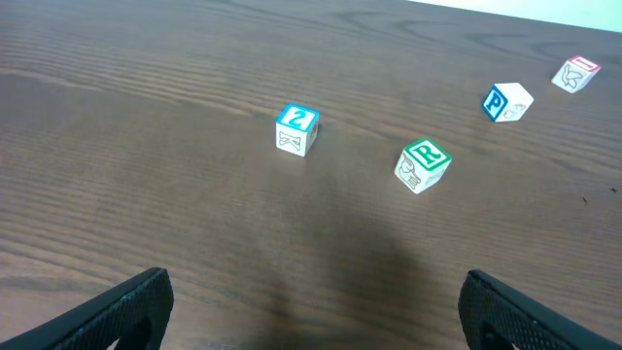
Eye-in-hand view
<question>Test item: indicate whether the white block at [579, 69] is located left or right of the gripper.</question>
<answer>The answer is right.</answer>
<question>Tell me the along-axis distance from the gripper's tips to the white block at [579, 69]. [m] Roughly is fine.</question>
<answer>Roughly 0.32 m.</answer>
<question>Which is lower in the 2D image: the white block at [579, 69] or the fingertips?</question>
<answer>In the 2D image, the fingertips appear lower than the white block at [579, 69].</answer>
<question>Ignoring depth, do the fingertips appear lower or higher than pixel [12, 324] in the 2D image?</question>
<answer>In the 2D image, the fingertips appear higher than pixel [12, 324].</answer>
